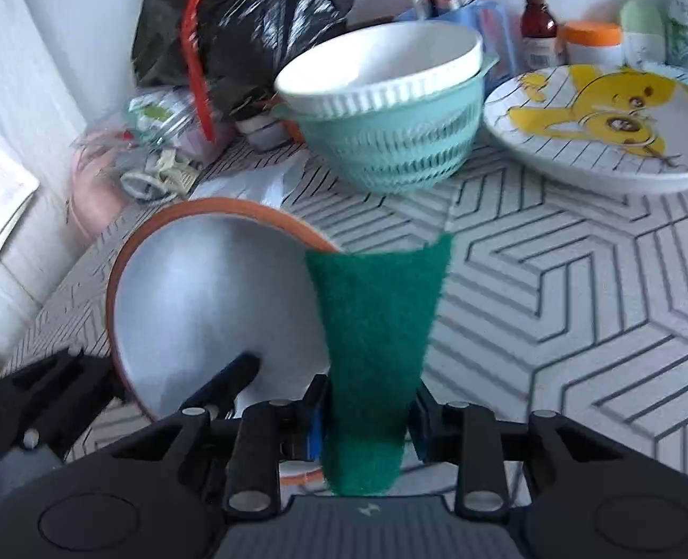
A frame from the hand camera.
the cartoon plate at (x=610, y=126) depth (cm): 23.9
distance between the spot at (x=539, y=81) and the teal colander at (x=397, y=142) (cm): 18.3
